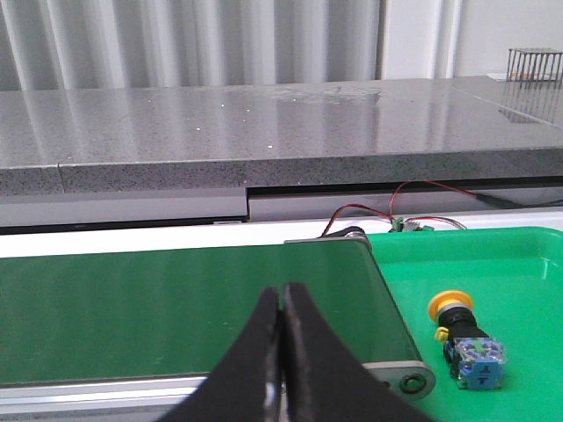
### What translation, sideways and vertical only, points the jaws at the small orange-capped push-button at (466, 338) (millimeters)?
right: 111 millimetres, down: 99 millimetres

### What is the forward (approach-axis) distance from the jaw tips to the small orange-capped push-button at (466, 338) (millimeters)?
117 millimetres

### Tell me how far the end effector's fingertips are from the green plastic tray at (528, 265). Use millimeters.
339 millimetres

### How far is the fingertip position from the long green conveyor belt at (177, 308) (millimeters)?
156 millimetres

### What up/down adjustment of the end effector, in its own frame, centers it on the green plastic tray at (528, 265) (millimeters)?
down: 114 millimetres

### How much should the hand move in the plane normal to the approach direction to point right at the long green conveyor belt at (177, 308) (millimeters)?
left: 63 millimetres, down: 78 millimetres

